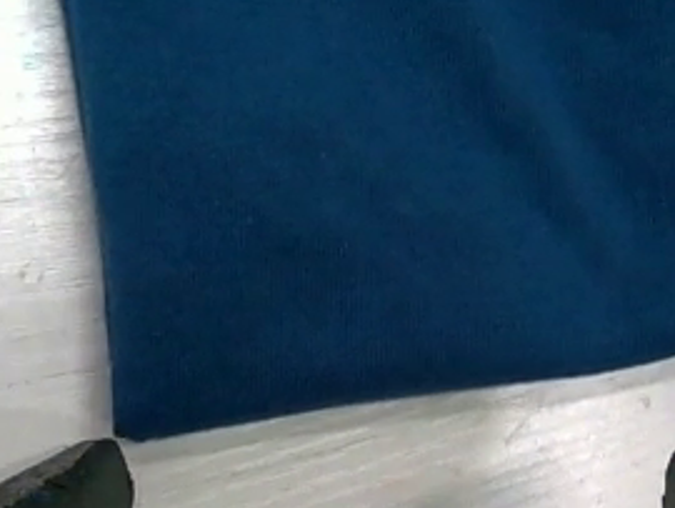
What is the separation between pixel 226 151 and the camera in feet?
0.50

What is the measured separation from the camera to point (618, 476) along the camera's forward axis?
0.597 feet

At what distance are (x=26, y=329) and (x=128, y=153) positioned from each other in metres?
0.03

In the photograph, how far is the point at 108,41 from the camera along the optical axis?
0.487 feet

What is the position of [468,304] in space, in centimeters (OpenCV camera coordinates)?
(2.2, 0.8, 16.2)

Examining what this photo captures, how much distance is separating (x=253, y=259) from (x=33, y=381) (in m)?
0.04

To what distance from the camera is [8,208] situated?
0.498 feet

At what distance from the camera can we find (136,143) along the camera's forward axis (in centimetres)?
14.9

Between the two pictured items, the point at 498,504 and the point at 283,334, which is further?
the point at 498,504

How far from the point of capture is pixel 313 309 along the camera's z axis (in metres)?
0.15

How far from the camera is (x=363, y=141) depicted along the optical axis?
6.21 inches

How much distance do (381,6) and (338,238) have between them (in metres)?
0.04

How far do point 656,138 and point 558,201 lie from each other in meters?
0.02

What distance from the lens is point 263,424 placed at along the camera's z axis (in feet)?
0.53

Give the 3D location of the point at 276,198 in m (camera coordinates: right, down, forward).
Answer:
(-0.009, -0.008, 0.154)

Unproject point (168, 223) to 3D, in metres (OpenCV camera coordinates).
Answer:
(-0.025, -0.004, 0.150)

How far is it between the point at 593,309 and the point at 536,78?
0.04 m

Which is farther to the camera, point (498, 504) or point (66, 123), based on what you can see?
point (498, 504)

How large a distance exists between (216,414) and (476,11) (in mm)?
77

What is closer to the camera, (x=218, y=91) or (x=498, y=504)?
(x=218, y=91)

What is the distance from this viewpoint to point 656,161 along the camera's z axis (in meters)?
0.17
